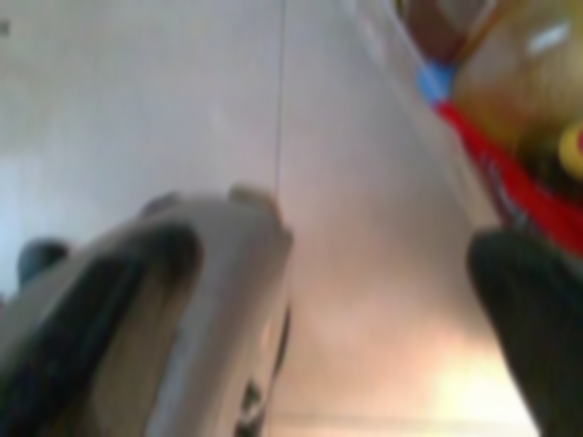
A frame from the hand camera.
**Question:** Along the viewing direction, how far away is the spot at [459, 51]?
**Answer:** 30.8cm

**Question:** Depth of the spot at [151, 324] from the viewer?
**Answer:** 7.6cm

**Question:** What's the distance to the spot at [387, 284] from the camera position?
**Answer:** 58.6cm

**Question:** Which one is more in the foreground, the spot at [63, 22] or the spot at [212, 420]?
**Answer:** the spot at [212, 420]

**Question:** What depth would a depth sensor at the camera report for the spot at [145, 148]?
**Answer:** 58.9cm

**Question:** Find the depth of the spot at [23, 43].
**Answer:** 60.1cm

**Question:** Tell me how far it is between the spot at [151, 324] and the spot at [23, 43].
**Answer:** 68.0cm

